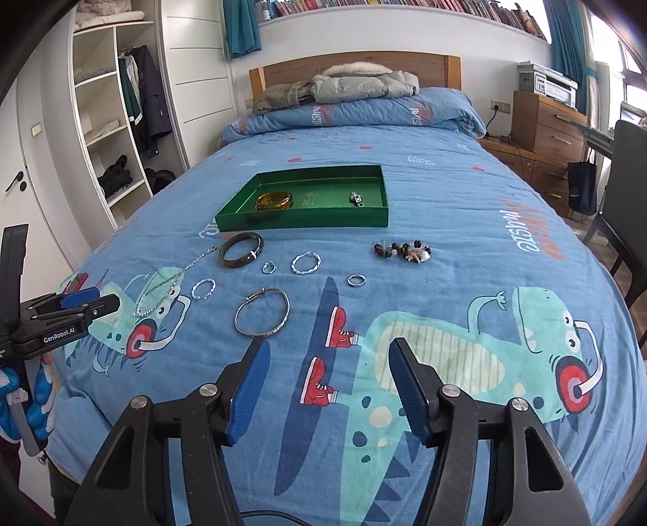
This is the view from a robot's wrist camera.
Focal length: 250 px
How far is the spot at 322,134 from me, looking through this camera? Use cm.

104.0

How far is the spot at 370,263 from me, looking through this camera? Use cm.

31.8

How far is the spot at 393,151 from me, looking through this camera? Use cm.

72.8

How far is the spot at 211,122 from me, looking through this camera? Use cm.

145.9

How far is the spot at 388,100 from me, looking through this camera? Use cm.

108.5

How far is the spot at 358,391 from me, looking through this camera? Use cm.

20.4

